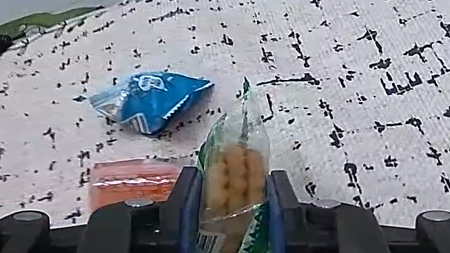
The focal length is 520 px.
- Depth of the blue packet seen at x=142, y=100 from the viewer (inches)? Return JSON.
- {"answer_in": 10.7}
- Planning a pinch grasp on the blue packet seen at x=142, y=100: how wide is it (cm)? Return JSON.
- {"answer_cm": 3.0}
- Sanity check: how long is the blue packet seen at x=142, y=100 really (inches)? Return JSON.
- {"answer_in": 2.0}
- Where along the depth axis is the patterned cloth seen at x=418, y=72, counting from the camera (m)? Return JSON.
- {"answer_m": 0.262}
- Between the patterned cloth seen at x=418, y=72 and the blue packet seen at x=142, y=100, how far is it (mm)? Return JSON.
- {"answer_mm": 148}
